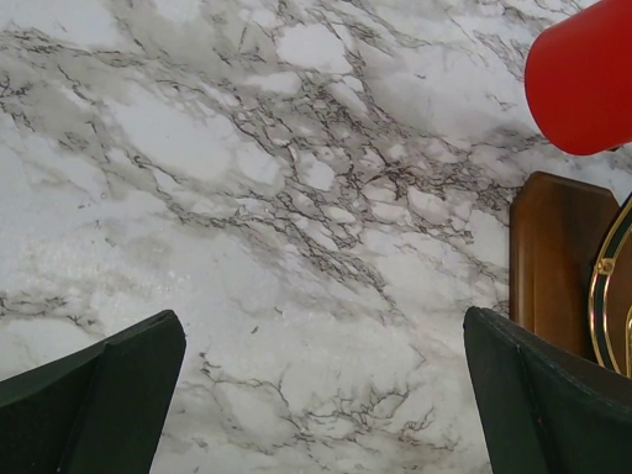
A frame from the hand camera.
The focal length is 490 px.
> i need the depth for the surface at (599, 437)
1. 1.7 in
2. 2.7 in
2. 2.7 in
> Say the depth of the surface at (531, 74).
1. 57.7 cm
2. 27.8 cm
2. 27.8 cm
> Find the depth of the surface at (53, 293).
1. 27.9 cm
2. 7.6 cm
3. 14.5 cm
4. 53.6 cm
1. 27.9 cm
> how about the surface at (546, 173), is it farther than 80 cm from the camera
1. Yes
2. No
2. No
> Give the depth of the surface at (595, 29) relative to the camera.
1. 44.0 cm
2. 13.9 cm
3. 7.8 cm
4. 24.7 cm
4. 24.7 cm
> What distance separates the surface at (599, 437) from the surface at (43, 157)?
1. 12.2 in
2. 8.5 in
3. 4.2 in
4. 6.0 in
1. 12.2 in
